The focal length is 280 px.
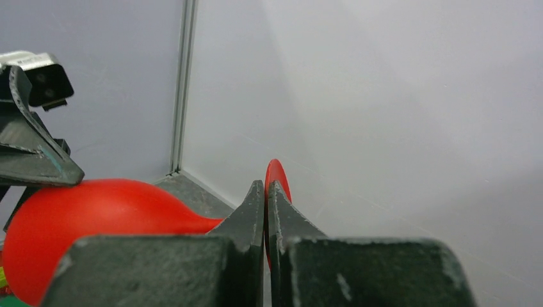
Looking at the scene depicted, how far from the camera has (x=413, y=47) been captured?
54.0 centimetres

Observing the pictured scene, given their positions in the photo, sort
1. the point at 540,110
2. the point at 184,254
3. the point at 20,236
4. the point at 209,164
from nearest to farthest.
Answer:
the point at 184,254, the point at 20,236, the point at 540,110, the point at 209,164

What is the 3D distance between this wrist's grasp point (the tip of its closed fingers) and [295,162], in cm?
61.3

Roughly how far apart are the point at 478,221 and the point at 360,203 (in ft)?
0.774

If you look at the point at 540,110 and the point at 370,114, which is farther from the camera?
the point at 370,114

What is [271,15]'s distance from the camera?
690 mm

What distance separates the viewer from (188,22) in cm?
81.9

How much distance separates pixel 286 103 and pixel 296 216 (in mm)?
654

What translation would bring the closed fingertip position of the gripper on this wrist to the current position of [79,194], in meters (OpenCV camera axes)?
(-0.123, 0.009, 0.029)

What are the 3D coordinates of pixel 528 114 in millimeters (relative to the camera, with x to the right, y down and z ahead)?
(441, -68, 468)

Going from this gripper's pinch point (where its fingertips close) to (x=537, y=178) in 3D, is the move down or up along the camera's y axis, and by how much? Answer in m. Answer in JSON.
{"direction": "down", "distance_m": 0.025}

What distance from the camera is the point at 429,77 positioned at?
0.536m

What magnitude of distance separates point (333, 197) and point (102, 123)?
2.161ft

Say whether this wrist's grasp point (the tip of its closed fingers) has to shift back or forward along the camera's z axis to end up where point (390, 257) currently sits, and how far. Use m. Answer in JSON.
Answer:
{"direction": "back", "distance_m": 0.117}

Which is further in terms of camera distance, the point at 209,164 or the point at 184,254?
the point at 209,164

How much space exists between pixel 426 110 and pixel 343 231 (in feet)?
1.178

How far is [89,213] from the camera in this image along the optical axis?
170 mm

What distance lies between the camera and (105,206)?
0.564 feet

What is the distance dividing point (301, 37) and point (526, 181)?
21.01 inches

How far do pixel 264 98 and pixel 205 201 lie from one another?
0.385 m

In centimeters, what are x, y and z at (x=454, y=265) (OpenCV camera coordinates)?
(2.2, 1.3, 3.2)

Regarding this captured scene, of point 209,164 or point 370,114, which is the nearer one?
point 370,114

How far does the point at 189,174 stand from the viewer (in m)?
1.014

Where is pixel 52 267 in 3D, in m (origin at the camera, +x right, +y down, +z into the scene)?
(-0.132, 0.069, 0.166)

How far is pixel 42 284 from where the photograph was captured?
169mm

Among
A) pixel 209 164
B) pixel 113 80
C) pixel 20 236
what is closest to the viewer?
pixel 20 236

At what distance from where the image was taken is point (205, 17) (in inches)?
31.67
